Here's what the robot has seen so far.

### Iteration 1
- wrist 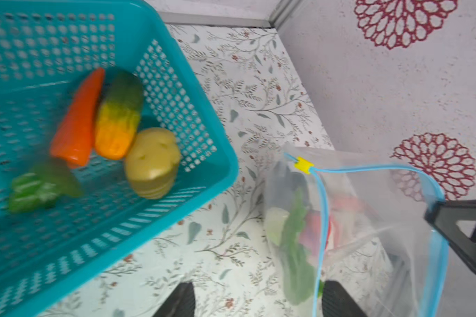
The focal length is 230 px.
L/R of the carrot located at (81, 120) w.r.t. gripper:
left

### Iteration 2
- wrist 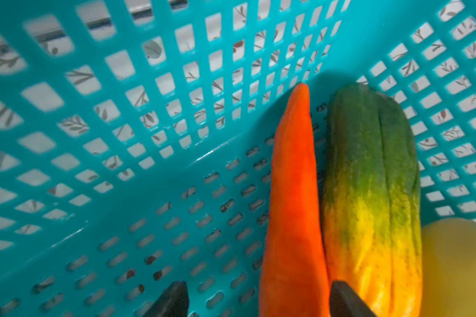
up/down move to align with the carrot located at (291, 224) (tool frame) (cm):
up by 1.2
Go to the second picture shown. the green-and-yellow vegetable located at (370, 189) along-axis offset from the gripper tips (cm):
3.2

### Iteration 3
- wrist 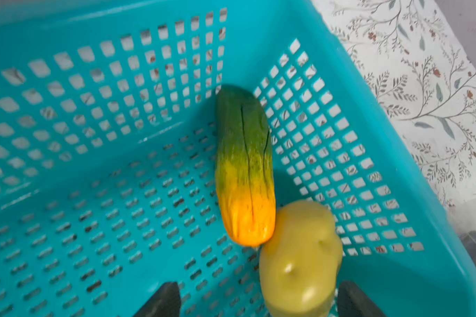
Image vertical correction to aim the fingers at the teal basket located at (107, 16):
up
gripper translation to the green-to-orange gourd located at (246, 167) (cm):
left by 0.8, up by 0.4 and forward by 9.6
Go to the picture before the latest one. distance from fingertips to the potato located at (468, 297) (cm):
9.8
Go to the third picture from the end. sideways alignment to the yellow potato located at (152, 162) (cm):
left by 13.2
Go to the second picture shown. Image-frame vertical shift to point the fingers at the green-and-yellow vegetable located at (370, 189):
up
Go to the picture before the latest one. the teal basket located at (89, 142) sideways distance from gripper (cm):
left by 5.9
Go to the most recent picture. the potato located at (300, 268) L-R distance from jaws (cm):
right by 3.1
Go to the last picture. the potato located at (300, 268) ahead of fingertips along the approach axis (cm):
5.5
